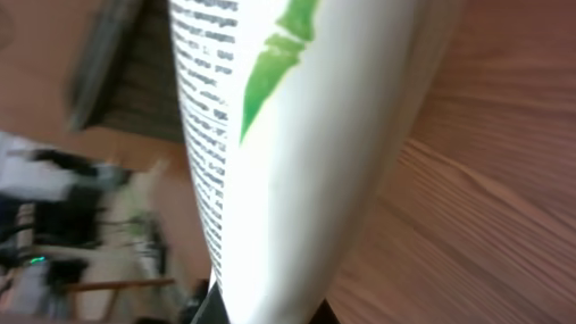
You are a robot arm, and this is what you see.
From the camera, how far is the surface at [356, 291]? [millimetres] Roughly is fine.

426 mm.

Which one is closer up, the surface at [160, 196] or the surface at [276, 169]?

The surface at [276, 169].

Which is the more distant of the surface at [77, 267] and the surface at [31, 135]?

The surface at [77, 267].

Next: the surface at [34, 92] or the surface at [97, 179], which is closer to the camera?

The surface at [34, 92].

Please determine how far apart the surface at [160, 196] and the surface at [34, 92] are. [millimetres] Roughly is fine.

355 mm.

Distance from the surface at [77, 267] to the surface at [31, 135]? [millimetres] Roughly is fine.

2234 mm.

